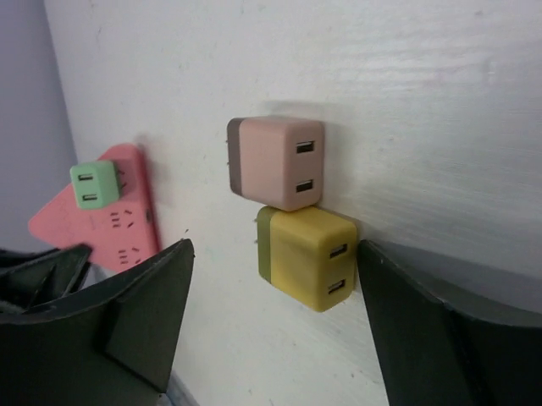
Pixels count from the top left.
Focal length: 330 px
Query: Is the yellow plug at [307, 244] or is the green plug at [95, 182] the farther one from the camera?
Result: The green plug, I'd say.
